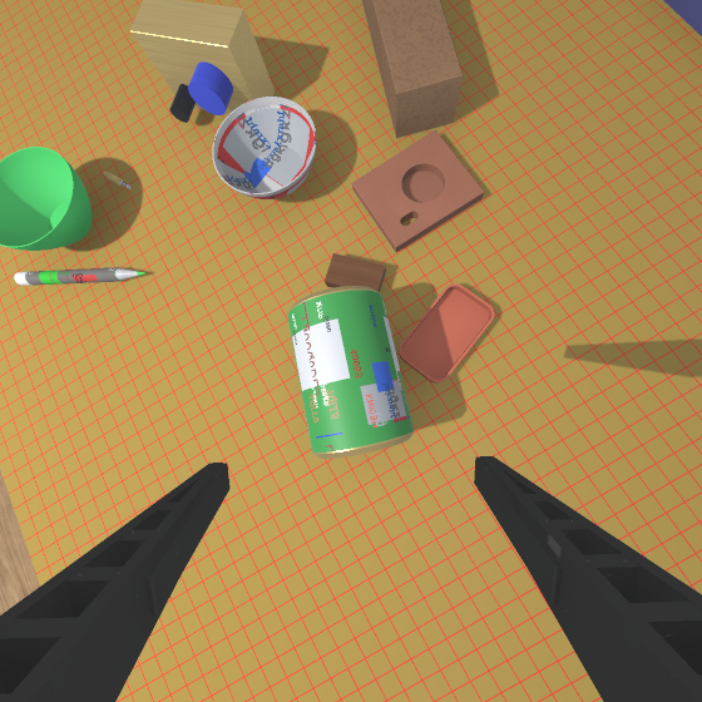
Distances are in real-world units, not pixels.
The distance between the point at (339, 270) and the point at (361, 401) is 0.13 m.
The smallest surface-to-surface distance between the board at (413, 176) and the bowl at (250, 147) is 0.04 m.
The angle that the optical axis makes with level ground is 79°.
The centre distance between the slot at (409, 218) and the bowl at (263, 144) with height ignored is 0.14 m.
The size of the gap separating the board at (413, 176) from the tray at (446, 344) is 0.05 m.
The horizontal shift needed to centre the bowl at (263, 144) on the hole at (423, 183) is 0.14 m.
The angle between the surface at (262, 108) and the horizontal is 71°.
